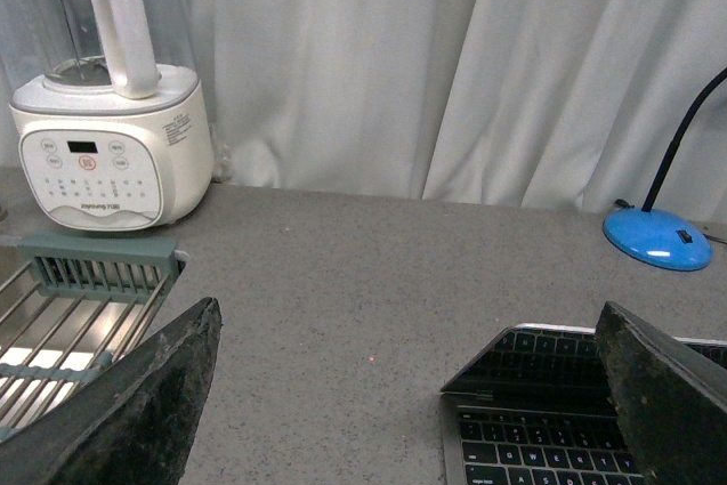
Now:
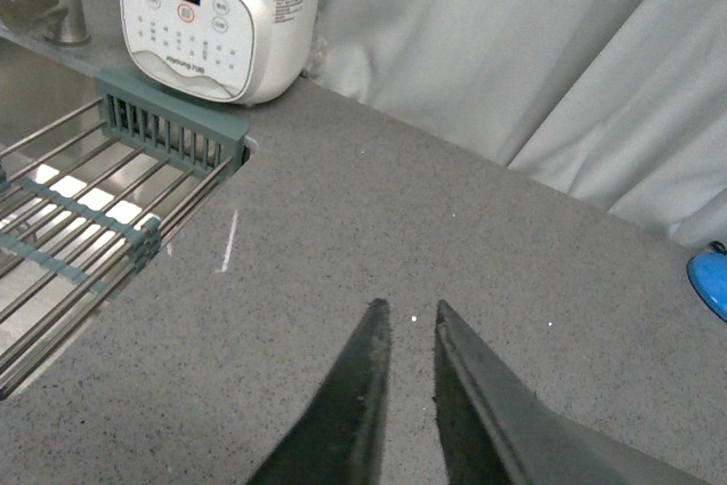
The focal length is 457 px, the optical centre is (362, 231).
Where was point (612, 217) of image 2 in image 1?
[525, 209]
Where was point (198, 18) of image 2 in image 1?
[99, 164]
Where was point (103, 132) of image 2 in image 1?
[40, 293]
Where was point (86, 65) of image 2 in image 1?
[8, 238]
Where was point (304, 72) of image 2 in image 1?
[215, 178]
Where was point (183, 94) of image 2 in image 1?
[106, 232]
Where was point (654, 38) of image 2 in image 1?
[489, 56]
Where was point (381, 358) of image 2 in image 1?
on the gripper
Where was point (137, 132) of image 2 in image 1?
[73, 282]
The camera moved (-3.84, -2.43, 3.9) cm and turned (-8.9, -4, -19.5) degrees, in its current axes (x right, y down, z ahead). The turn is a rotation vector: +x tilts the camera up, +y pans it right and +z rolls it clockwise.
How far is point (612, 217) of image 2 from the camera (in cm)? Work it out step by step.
Same point in image 1: (525, 209)
Lens distortion: small
With the camera's turn undone = (525, 209) rotated by (8.9, 4, 19.5) degrees = (573, 200)
Shift in x = 573 - 612 = -39 px
Pixels from centre = 573 - 362 = 211 px
Depth = (focal length * move right - pixels from centre * move ahead) / shift = (457 * (-3.84) - 211 * 3.9) / (-39) = (-1754.88 - 822.9) / (-39) = -2577.78 / (-39) = 66.1 cm
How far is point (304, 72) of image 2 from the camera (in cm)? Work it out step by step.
Same point in image 1: (215, 178)
Lens distortion: small
With the camera's turn undone = (215, 178) rotated by (8.9, 4, 19.5) degrees = (283, 65)
Shift in x = 283 - 304 = -21 px
Pixels from centre = 283 - 362 = -79 px
Depth = (focal length * move right - pixels from centre * move ahead) / shift = (457 * (-3.84) - (-79) * 3.9) / (-21) = (-1754.88 - (-308.1)) / (-21) = -1446.78 / (-21) = 68.9 cm
